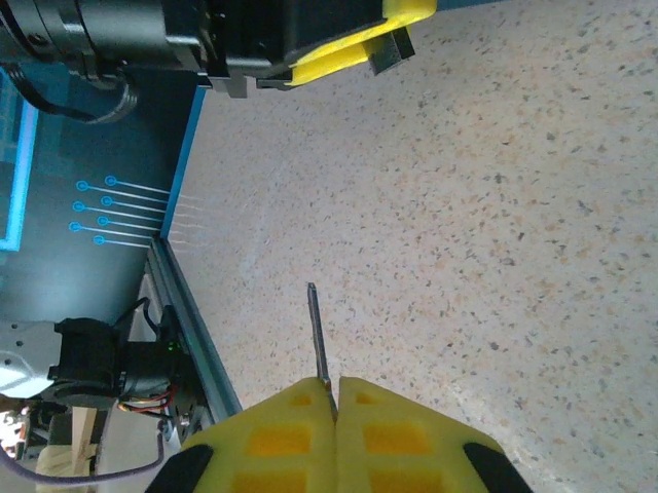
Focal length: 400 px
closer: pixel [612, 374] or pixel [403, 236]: Pixel [612, 374].
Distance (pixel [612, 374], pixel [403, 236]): 11.6 cm.
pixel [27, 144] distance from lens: 59.7 cm.
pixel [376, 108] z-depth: 26.0 cm.
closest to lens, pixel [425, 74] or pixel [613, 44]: Pixel [613, 44].
